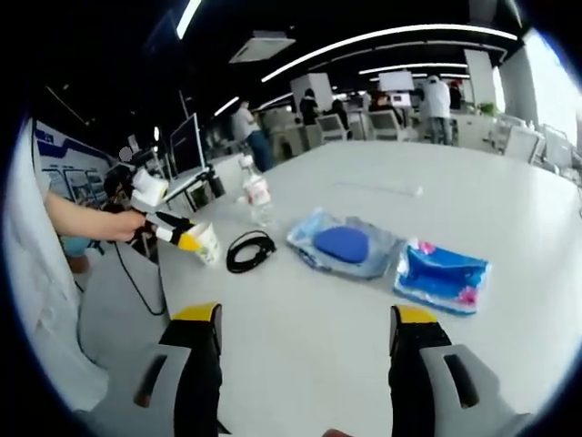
**Question:** Would a block dropped immediately to the image-left of the blue tissue pack at (439, 278) crowd the space between the blue tissue pack at (439, 278) and the bottle at (255, 187)?
1) no 2) yes
**Answer:** 2) yes

**Question:** If you covered the left half of this photo with your hand, would most of the blue tissue pack at (439, 278) still be visible?
1) no 2) yes
**Answer:** 2) yes

